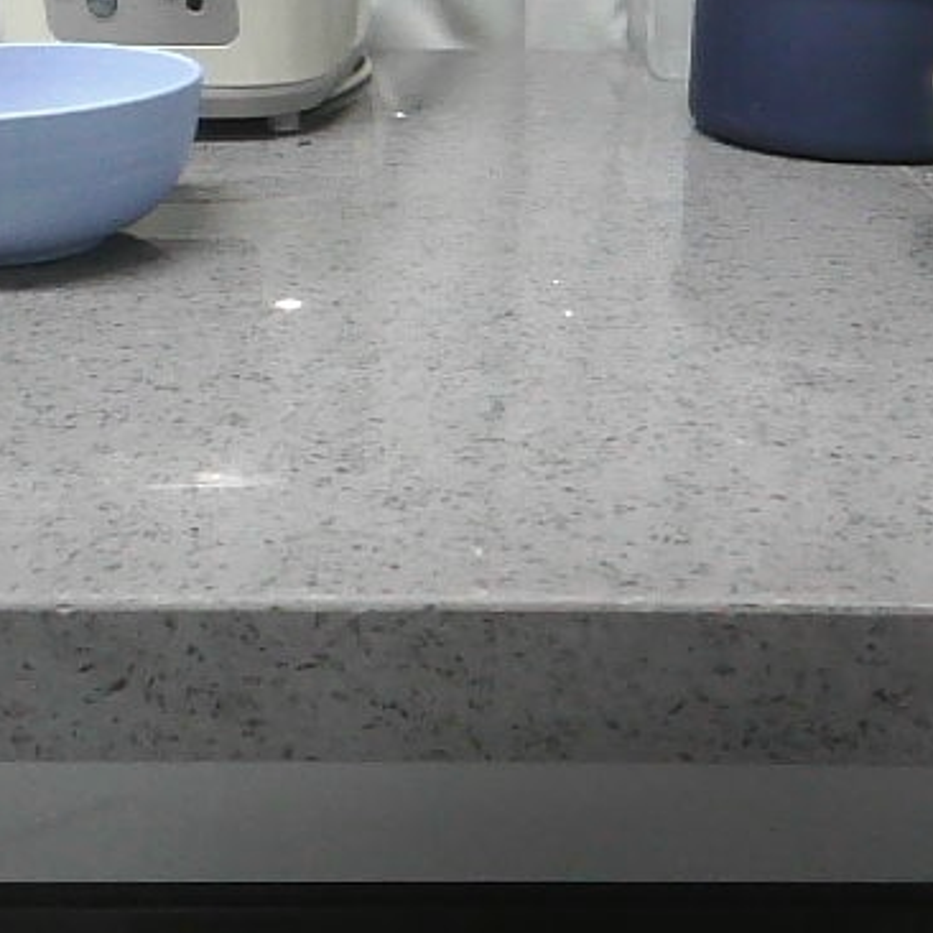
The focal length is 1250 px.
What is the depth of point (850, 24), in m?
0.522
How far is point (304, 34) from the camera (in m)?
0.577
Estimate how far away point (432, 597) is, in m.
0.245
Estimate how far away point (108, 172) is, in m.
0.394
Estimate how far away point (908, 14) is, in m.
0.520
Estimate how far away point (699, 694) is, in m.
0.250
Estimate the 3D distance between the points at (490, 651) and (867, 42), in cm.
37.0
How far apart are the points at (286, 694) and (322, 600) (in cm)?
2.3
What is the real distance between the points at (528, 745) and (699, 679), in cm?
3.8
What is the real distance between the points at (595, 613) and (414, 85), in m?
0.729
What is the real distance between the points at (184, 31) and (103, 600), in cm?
38.0
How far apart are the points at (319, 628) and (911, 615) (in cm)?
11.5
